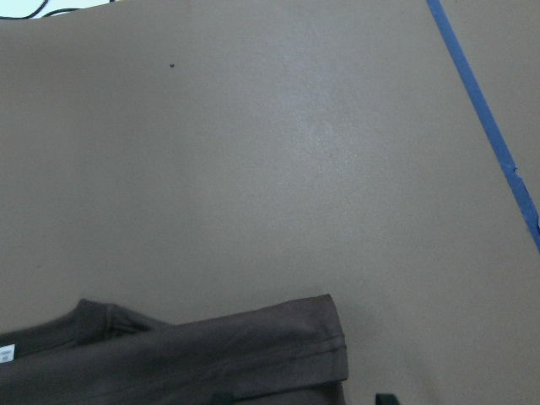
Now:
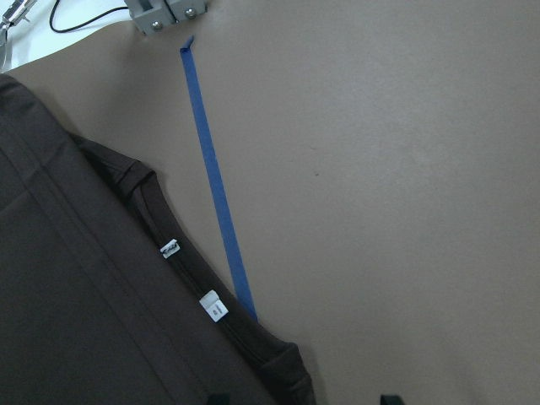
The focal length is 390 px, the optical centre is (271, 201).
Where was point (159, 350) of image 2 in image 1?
out of view
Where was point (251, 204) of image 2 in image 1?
out of view
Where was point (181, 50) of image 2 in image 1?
out of view
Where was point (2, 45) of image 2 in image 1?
out of view
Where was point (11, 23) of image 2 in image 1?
out of view
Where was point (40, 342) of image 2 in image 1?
out of view
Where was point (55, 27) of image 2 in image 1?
out of view
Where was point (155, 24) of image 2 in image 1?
out of view
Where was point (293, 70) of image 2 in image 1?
[49, 138]
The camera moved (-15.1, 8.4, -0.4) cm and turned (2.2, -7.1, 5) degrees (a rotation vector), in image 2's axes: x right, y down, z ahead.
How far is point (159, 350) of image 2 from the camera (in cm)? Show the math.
Same point in image 1: out of view, so can't triangulate
Depth ≈ 25.9 cm
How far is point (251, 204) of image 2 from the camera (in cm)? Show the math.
Same point in image 1: out of view, so can't triangulate
Depth ≈ 28.5 cm
